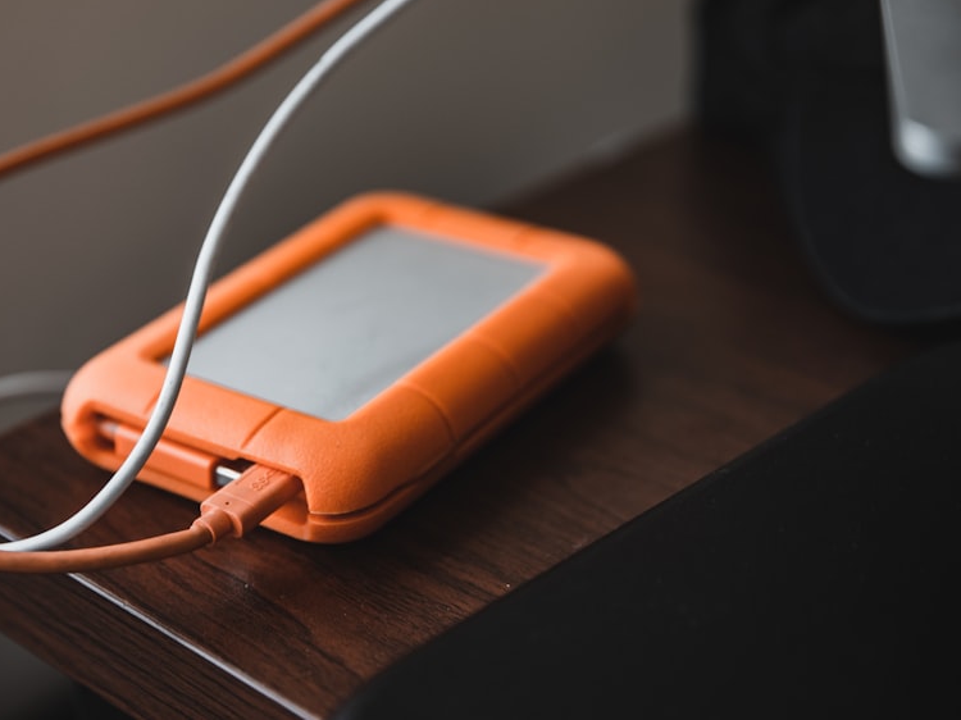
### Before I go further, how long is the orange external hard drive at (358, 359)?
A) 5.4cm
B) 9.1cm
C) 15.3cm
C)

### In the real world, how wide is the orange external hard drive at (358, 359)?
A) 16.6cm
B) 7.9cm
B)

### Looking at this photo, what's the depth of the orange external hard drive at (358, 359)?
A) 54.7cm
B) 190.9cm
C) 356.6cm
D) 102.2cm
A)

